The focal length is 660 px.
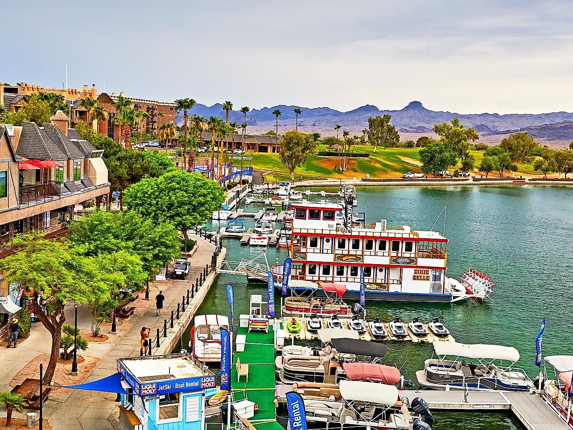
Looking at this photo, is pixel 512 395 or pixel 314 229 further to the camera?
pixel 314 229

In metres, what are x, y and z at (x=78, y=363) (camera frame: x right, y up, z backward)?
(-11.76, -8.45, -37.92)

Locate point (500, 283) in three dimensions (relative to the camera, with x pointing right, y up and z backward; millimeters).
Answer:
(24279, -7734, -73166)

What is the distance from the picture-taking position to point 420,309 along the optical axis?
61129mm

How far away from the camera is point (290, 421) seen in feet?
81.0

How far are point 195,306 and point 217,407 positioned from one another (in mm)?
22664

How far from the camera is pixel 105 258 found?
1609 inches

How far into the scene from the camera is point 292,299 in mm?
57398

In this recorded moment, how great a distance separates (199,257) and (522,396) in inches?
1675

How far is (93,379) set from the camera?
116 feet

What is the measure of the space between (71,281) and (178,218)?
36039 mm

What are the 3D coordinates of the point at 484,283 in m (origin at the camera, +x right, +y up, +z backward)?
(20.37, -7.06, -66.44)

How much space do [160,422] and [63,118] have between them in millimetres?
51993

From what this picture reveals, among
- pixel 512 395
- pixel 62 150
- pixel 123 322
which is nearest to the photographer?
pixel 512 395

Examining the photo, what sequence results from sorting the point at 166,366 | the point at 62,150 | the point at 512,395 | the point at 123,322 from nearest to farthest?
1. the point at 166,366
2. the point at 512,395
3. the point at 123,322
4. the point at 62,150

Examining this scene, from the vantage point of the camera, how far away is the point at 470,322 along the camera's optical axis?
5747 cm

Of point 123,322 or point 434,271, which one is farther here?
point 434,271

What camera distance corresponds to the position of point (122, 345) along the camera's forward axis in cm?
4179

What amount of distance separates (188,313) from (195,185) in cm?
2574

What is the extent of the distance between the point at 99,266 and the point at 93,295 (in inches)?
146

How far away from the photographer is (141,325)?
153ft

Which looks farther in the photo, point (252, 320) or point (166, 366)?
point (252, 320)

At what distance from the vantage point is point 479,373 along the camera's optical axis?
4205 cm
